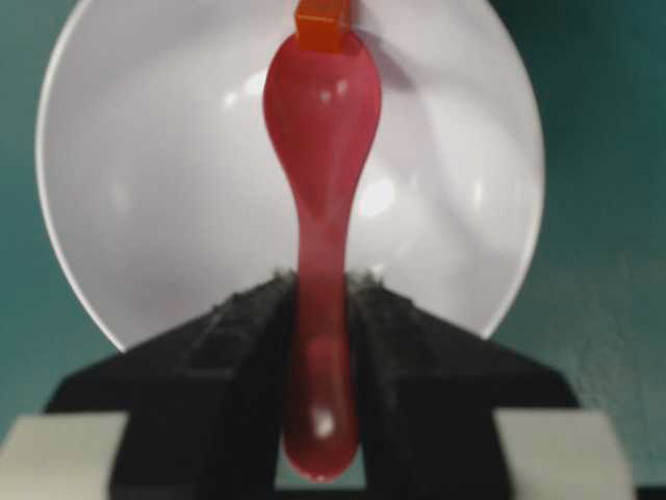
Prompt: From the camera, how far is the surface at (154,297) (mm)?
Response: Around 234 mm.

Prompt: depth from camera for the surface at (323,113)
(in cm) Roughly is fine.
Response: The surface at (323,113) sits about 17 cm away.

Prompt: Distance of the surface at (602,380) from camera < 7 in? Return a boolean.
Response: False

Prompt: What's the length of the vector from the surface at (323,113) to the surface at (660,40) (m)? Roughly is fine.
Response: It comes to 0.14 m.

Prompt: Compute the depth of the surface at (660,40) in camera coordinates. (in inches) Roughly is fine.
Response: Around 9 in.

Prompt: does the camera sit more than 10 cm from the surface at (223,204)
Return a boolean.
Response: True

